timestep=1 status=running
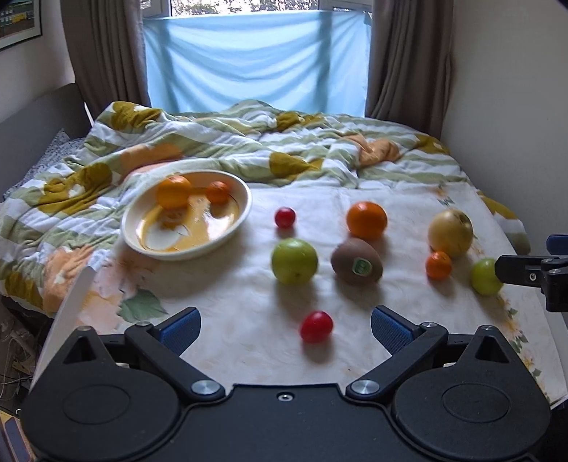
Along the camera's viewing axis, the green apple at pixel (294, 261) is 11.2in out.
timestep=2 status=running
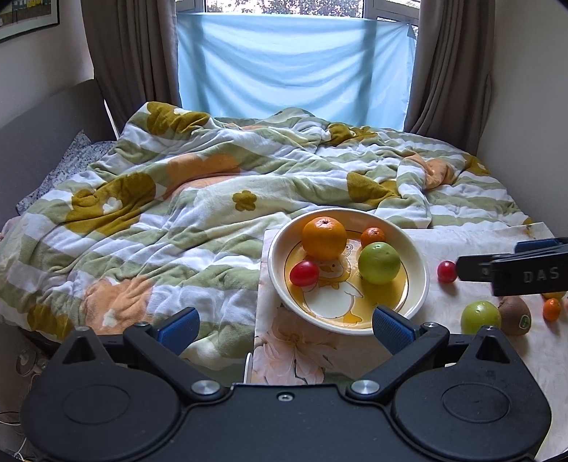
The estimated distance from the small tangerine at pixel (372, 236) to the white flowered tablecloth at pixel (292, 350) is 7.0in.
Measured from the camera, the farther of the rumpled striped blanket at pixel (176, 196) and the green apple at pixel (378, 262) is the rumpled striped blanket.
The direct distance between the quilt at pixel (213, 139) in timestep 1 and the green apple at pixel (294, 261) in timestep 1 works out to 31.8in.
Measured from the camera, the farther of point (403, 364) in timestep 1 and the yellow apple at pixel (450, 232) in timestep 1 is the yellow apple at pixel (450, 232) in timestep 1.
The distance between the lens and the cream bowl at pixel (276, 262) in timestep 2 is 12.5in.
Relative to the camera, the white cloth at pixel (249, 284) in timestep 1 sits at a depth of 12.1in.
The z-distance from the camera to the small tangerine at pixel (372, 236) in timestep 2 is 13.4in.
